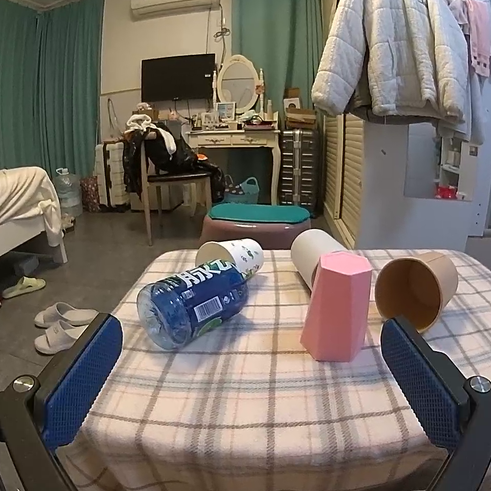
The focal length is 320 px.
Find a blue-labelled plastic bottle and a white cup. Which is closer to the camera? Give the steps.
Blue-labelled plastic bottle: pixel (178, 307), depth ≈ 28.5 cm
White cup: pixel (243, 252), depth ≈ 41.8 cm
Comparison: 28.5 < 41.8
Closer: blue-labelled plastic bottle
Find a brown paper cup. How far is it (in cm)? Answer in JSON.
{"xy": [414, 287], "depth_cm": 36.6}
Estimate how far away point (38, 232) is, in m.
1.426
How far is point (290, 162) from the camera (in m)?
2.445
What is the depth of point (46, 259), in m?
1.666
